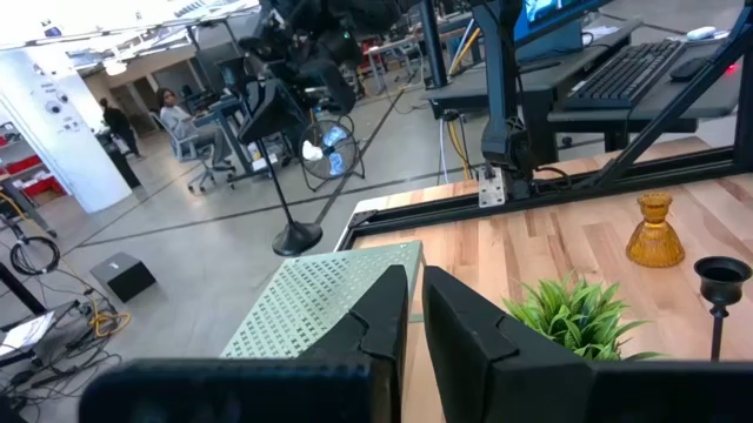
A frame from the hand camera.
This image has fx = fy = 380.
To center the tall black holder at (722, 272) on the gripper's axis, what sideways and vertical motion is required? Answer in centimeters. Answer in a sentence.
To line the gripper up with the tall black holder at (722, 272) in its own frame, it should move 25.1 centimeters right and 8.3 centimeters down.
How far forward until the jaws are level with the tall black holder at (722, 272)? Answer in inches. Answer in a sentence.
The fingertips would draw even with the tall black holder at (722, 272) after a forward move of 6.3 inches.
